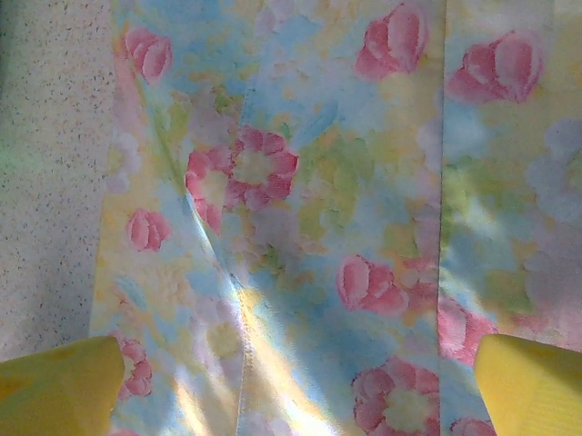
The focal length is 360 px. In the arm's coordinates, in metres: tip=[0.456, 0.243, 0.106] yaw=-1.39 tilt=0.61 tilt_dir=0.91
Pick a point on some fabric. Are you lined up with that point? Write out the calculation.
Fabric: pixel (292, 286)
Where the gripper would land if lowered vertically: (374, 288)
Offset right in the image ≈ -0.045 m
Offset up in the image ≈ -0.002 m
Image right, in the arm's axes = (cos(yaw), sin(yaw)) = (cos(-1.39), sin(-1.39)) = (0.180, -0.984)
Image up, in the arm's axes = (-sin(yaw), cos(yaw)) = (0.984, 0.180)
Move = offset right × image right + offset up × image up = -0.045 × (0.180, -0.984) + (-0.002) × (0.984, 0.180) = (-0.010, 0.044) m
Target = tip + move = (0.456, 0.243) + (-0.010, 0.044) = (0.446, 0.287) m
Length of the move = √((-0.010)² + 0.044²) = 0.045 m
Lined up (within 0.02 m)? 0.045 ≥ 0.02, so no
